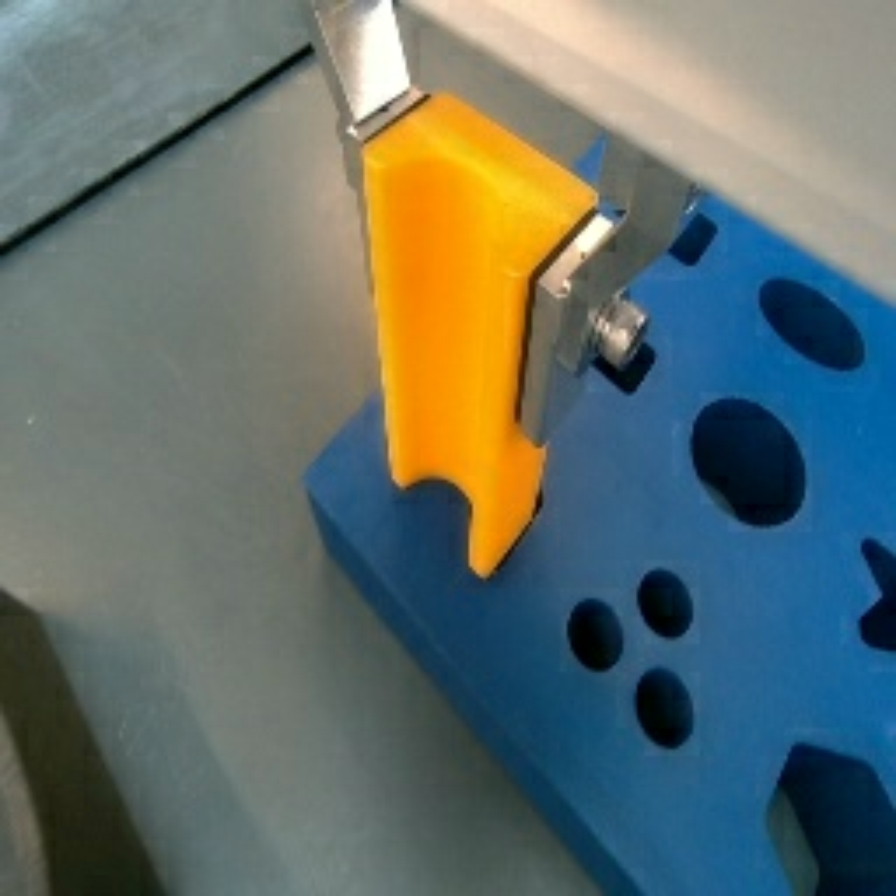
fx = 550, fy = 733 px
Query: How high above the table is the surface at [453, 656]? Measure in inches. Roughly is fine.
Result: It's 2 in up.
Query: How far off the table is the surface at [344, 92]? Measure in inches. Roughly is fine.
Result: Its height is 6 in.
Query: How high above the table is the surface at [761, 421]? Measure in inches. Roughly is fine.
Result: It's 2 in up.
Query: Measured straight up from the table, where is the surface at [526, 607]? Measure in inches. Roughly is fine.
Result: It's 2 in up.
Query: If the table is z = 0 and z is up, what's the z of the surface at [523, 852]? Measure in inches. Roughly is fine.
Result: It's 0 in up.
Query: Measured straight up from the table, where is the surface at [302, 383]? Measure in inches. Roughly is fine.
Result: Its height is 0 in.
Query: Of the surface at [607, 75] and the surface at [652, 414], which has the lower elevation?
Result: The surface at [652, 414] is lower.
